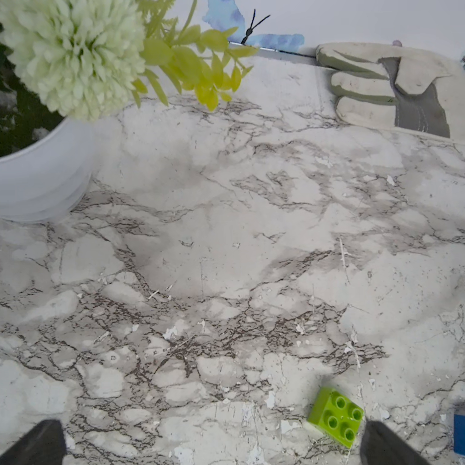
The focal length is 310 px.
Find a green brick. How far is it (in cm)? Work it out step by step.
Pixel: (335, 414)
Edge pixels: (325, 432), (348, 399)
Size in pixels = sqrt((348 - 325)^2 + (432 - 399)^2) = 40 px
Actual size ≈ 3.1 cm
Distance = focal length * actual size / size in pixels = 310 * 3.1 / 40 = 24.0 cm
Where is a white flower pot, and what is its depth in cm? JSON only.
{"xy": [26, 187], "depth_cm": 18.5}
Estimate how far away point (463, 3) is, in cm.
35.5
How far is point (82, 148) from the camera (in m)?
0.203
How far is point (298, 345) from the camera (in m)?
0.277
